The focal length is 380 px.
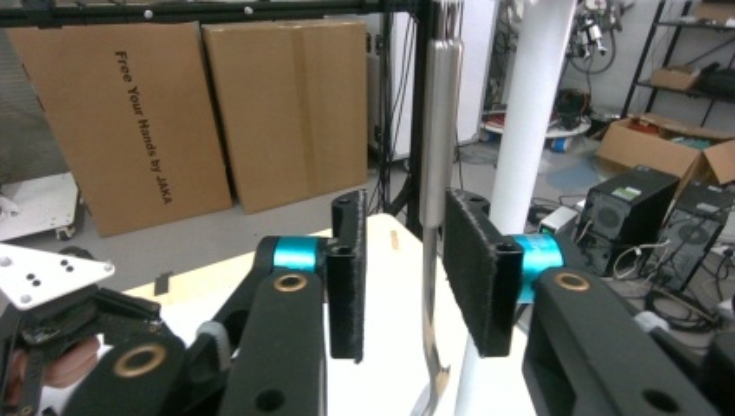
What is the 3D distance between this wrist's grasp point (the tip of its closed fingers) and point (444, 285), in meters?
0.520

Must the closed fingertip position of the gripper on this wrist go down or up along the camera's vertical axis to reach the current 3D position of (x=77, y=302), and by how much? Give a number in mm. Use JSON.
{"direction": "down", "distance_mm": 73}

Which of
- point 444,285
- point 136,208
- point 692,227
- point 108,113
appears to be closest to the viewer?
point 444,285

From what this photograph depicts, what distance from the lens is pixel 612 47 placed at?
284.0cm

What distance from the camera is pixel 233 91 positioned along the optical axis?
5.528 feet

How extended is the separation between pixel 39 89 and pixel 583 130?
10.489 feet

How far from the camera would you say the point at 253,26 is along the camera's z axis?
164.3 centimetres

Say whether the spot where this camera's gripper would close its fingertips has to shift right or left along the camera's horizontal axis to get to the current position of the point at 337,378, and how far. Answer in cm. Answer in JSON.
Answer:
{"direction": "left", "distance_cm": 4.6}

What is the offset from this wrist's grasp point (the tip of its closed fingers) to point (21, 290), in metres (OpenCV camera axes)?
(-0.259, 0.054, 0.159)

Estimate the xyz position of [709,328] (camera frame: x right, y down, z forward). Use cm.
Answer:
(121.6, 43.3, 133.2)

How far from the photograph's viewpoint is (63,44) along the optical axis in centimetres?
139.0

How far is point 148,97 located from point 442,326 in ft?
5.356

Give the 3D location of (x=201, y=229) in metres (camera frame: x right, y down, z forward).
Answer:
(-0.817, 0.113, 1.851)

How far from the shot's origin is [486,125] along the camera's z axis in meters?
2.837

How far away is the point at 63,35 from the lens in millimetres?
1380

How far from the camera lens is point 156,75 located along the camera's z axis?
1583 millimetres

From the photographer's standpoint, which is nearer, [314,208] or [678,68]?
[314,208]

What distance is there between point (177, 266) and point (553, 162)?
7.900ft

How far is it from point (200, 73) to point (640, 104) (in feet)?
9.881

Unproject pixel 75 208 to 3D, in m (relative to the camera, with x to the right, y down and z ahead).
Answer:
(-1.475, 0.010, 1.885)

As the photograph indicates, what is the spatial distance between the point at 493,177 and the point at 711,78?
4.878 feet

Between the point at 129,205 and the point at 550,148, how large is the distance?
8.985 feet

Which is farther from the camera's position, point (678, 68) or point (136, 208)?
point (678, 68)

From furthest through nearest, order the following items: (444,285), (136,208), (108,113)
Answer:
(136,208), (108,113), (444,285)

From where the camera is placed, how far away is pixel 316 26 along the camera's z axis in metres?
1.735

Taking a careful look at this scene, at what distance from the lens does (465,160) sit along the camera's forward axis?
264.3cm

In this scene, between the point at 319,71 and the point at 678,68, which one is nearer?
the point at 319,71
